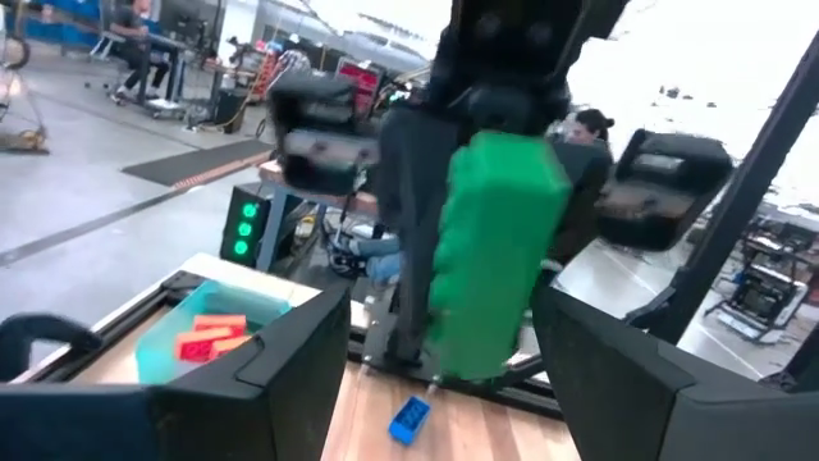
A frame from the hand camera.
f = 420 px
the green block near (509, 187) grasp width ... 2.7 cm
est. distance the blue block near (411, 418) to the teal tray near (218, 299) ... 32.2 cm
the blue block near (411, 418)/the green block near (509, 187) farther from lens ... the blue block
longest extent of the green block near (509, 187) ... 7.2 cm
